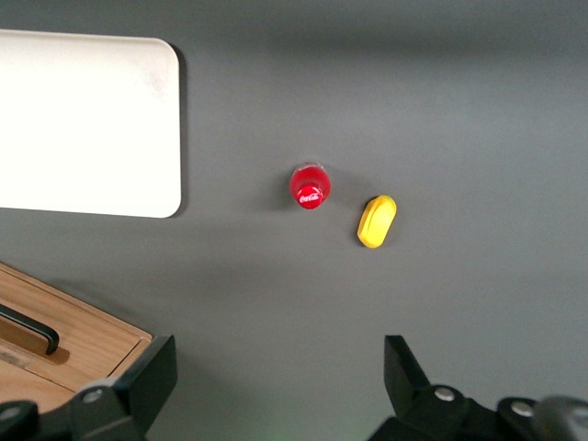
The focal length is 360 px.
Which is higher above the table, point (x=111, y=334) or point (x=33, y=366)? point (x=33, y=366)
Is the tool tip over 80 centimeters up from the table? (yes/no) no
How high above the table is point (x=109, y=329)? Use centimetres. approx. 3.6 centimeters
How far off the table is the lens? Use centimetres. approx. 55.3 centimeters
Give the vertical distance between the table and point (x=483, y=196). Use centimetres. approx. 0.0 centimeters
